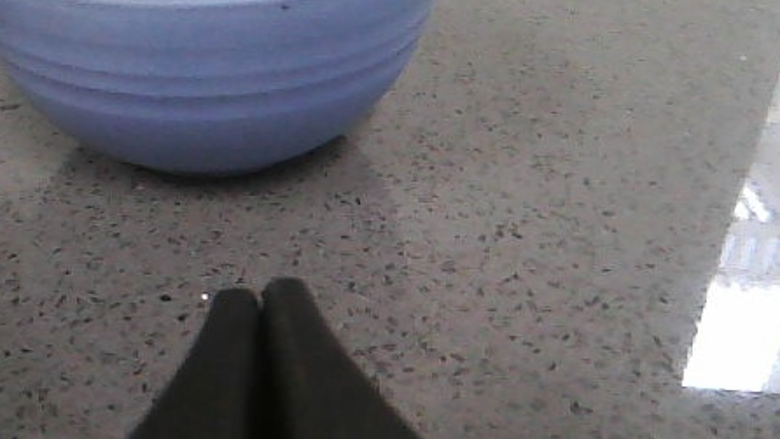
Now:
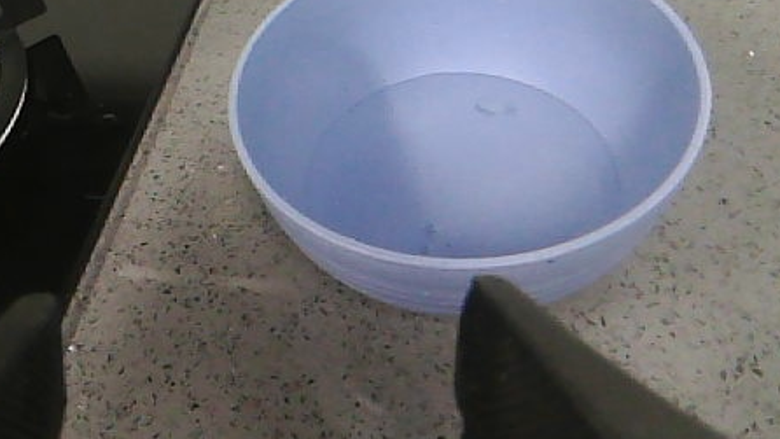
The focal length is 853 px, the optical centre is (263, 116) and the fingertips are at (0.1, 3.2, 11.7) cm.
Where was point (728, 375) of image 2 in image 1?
[487, 238]
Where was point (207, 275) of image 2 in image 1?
out of view
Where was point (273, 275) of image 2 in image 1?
out of view
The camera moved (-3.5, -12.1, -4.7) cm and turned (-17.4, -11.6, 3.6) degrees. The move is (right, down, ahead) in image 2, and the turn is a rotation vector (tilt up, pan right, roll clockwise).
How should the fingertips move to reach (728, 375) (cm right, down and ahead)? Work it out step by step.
Same point in image 1: (487, 238)
Lens distortion: small
Corrected for the turn = (487, 238) rotated by (17.4, 11.6, -3.6) degrees = (687, -46)
Parallax in y = -46 - 375 = -421 px
Pixels from centre = -46 - 116 = -162 px
Depth = (focal length * move down - pixels from centre * move ahead) / parallax = (853 * (-12.1) - (-162) * (-4.7)) / (-421) = (-10321.3 - 761.4) / (-421) = -11082.7 / (-421) = 26.3 cm
Right of the camera: about 14.1 cm
Down from the camera: about 7.9 cm
From the fingertips = (right, down, depth) - fingertips = (14.1, 7.9, 26.3) - (0.1, 3.2, 11.7) = (14.0, 4.7, 14.6) cm
Between the fingers? no
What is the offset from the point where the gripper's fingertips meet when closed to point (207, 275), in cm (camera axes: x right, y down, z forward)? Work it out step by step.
Same point in image 1: out of view, so can't triangulate
Depth by eye: about 32.5 cm
Right of the camera = (x - centre x) * depth / focal length = (207 - 263) * 32.5 / 853 = -2.1 cm
Down from the camera = (y - centre y) * depth / focal length = (275 - 116) * 32.5 / 853 = 6.1 cm
From the fingertips = (right, down, depth) - fingertips = (-2.1, 6.1, 32.5) - (0.1, 3.2, 11.7) = (-2.2, 2.9, 20.8) cm
Between the fingers? no
